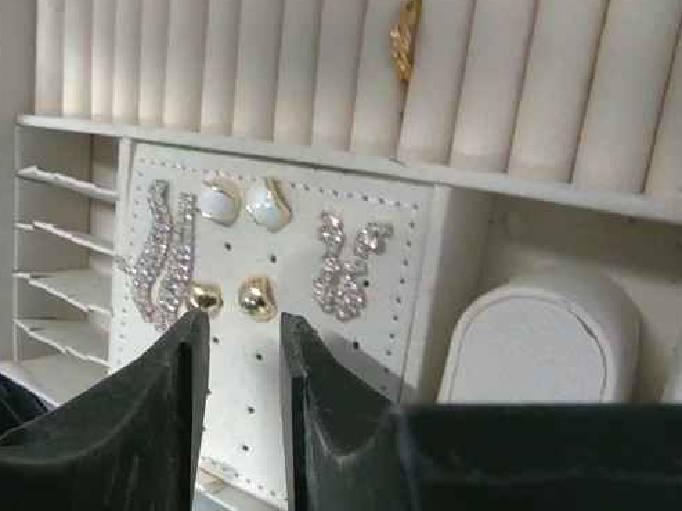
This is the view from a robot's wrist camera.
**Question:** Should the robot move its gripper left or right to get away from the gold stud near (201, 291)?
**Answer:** Right.

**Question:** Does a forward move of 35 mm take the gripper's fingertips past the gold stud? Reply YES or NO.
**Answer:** YES.

